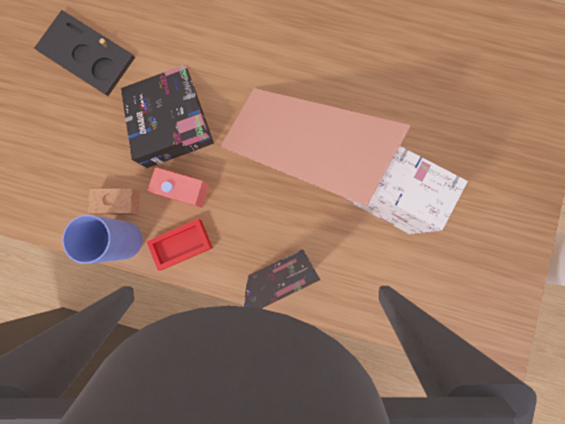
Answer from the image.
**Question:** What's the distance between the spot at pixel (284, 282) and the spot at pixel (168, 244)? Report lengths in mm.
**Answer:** 206

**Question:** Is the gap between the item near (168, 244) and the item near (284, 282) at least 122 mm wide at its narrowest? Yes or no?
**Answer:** No

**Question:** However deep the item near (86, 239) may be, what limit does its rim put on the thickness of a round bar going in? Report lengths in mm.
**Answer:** 56

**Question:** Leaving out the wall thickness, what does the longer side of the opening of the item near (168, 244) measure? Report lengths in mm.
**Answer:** 68

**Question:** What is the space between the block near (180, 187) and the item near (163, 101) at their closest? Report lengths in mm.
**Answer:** 16

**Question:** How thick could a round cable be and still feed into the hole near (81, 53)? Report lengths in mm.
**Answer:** 30

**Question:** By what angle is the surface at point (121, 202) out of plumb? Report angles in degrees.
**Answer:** 90

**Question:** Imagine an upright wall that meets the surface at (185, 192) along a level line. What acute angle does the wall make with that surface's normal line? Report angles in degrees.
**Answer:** 0

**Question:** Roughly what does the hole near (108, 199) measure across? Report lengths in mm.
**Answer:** 18

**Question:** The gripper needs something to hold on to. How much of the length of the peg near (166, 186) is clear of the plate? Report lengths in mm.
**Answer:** 6

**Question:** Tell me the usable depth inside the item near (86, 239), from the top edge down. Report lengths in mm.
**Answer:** 93

